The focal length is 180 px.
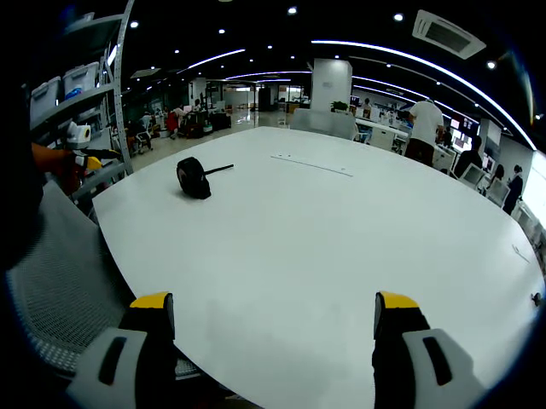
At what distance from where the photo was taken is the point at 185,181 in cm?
39.1

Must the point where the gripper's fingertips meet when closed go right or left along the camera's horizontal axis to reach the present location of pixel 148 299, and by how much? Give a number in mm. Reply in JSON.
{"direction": "left", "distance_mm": 68}

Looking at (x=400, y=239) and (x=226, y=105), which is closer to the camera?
(x=400, y=239)

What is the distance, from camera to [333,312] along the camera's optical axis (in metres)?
0.191

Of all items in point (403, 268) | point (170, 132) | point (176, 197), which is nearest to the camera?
point (403, 268)

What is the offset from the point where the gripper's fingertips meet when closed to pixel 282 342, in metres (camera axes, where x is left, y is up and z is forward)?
(-0.005, -0.085, 0.036)

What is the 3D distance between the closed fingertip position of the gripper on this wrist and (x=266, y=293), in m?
0.102

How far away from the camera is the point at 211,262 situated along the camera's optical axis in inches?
9.92

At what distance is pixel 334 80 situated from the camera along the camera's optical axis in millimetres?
4274

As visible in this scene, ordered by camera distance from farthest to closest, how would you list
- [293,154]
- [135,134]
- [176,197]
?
[135,134], [293,154], [176,197]

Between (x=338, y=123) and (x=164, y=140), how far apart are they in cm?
491.4

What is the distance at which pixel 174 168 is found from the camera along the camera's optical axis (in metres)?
0.568

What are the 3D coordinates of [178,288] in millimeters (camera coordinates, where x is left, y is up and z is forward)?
(134, -109, 208)

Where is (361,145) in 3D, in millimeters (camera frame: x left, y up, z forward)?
(-516, 390, 938)

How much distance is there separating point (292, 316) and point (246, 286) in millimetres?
73

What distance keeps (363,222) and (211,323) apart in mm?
325

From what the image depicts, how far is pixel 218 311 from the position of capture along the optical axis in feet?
0.620

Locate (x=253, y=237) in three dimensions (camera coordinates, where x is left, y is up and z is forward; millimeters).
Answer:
(36, -45, 301)

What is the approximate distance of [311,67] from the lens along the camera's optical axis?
14.546 ft

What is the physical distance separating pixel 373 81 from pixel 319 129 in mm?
6043

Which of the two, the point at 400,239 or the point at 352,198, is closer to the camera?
the point at 400,239

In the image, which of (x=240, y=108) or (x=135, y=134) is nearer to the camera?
(x=135, y=134)

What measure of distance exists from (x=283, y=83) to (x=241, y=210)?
6562mm

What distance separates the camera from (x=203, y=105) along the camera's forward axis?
4.487m

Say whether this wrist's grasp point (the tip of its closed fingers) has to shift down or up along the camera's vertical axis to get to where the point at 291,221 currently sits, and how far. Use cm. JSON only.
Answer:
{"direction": "up", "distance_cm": 4.0}

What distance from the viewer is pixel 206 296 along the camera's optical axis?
20.5 centimetres

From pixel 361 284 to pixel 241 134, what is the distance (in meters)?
1.023
